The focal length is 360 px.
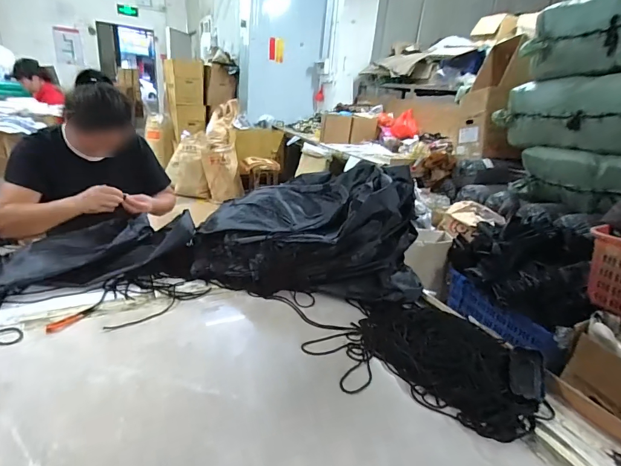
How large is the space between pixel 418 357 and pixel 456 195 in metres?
1.80

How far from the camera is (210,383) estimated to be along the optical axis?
60.5cm

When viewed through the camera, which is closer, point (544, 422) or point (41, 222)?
point (544, 422)

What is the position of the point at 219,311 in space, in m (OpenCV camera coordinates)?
(-0.202, 0.175, 0.791)

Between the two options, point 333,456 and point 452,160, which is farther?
point 452,160

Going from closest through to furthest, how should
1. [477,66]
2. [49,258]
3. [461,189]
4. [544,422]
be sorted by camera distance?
1. [544,422]
2. [49,258]
3. [461,189]
4. [477,66]

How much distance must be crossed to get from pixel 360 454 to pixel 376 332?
26.7 cm

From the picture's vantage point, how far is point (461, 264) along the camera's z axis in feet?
5.95

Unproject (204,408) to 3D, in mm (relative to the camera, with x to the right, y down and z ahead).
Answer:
(-165, 274, 554)

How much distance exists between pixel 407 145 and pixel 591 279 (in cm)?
169.4

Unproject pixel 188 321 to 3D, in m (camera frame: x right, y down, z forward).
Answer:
(-0.254, 0.185, 0.745)

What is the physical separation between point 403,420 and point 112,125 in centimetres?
105.8

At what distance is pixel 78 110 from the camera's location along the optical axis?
964mm

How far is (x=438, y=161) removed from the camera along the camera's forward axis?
7.574 feet

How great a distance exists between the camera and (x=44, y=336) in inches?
26.60

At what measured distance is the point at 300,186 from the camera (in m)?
1.10

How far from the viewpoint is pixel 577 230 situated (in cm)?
162.8

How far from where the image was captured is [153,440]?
19.63 inches

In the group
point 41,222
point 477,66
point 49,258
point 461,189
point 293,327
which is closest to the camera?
point 293,327

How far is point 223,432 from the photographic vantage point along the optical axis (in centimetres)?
52.1

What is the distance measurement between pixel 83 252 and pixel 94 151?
0.35 m

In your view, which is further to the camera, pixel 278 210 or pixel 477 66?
pixel 477 66

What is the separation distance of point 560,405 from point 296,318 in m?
0.50
